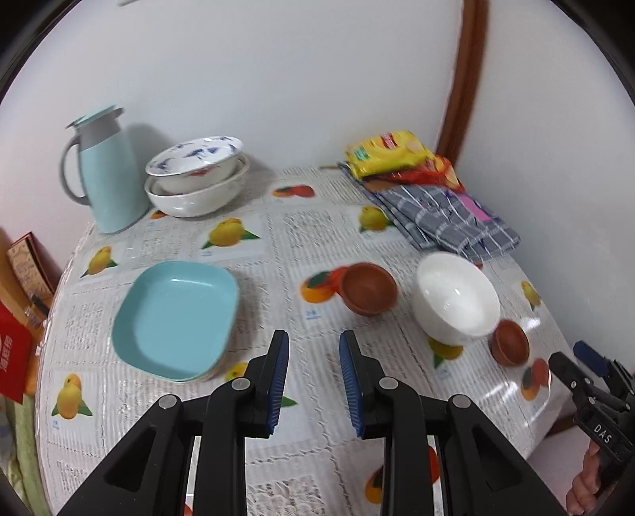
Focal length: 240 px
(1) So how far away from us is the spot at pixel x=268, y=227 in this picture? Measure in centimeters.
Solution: around 37.4 cm
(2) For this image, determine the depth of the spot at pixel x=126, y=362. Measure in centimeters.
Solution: around 17.6 cm
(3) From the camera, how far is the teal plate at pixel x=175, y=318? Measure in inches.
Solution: around 9.7 in
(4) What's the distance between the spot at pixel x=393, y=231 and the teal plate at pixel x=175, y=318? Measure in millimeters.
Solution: around 359 mm
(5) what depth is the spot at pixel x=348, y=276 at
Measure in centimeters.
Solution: around 28.9 cm
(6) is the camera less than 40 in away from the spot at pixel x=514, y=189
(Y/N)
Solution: Y
